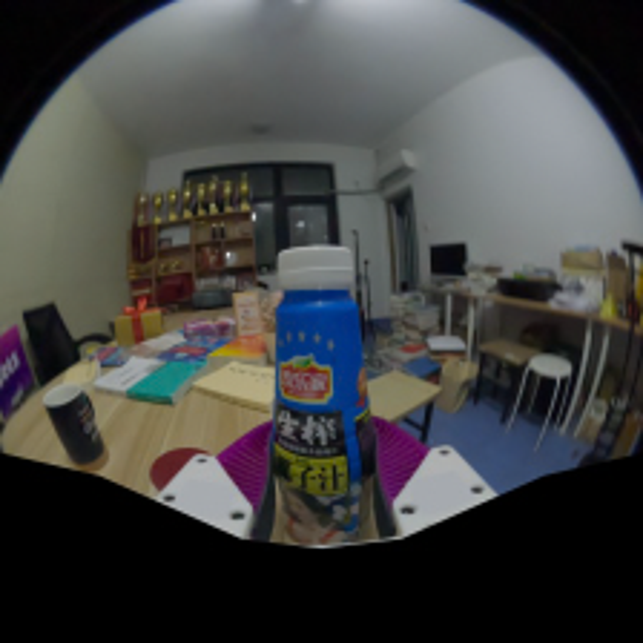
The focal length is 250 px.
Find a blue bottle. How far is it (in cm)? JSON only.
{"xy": [322, 429], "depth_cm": 9.5}
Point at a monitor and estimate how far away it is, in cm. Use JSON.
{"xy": [449, 259], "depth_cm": 241.8}
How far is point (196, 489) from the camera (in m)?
0.07
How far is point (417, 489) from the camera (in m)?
0.07
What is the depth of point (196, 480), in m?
0.07
